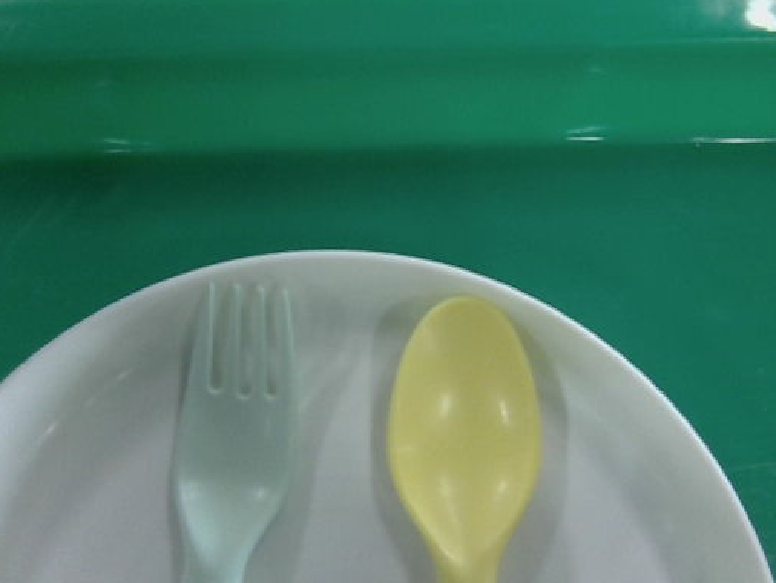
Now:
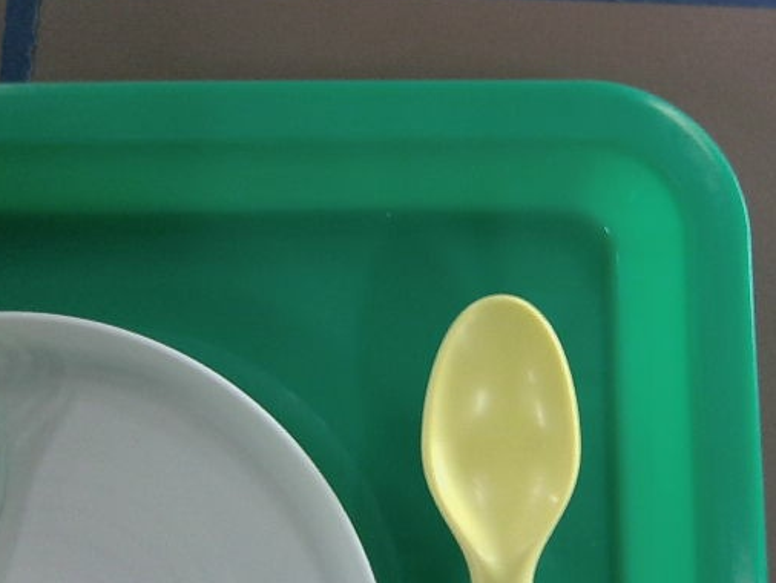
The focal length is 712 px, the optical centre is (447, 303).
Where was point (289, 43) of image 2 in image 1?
out of view
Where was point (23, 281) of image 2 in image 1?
[294, 226]
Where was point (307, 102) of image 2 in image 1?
[667, 1]
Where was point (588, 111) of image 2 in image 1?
out of view
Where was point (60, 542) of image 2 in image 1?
[366, 517]
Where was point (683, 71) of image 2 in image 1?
out of view
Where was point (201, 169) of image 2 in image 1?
[518, 89]
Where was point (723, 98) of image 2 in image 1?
out of view
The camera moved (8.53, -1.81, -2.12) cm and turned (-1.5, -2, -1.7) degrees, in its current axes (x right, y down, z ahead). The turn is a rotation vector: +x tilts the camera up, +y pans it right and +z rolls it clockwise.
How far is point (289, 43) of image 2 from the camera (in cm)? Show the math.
Same point in image 1: out of view, so can't triangulate
Depth by eye ≈ 20.6 cm
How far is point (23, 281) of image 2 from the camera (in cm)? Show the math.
Same point in image 1: (294, 226)
Lens distortion: small
With the camera's turn undone = (294, 226) rotated by (1.5, 2, 1.7) degrees = (322, 204)
Shift in x = 322 - 23 = 299 px
Pixels from centre = 322 - 447 = -125 px
Depth = (focal length × move right - pixels from centre × move ahead) / shift = (712 × 8.53 - (-125) × (-2.12)) / 299 = (6073.36 - 265) / 299 = 5808.36 / 299 = 19.4 cm
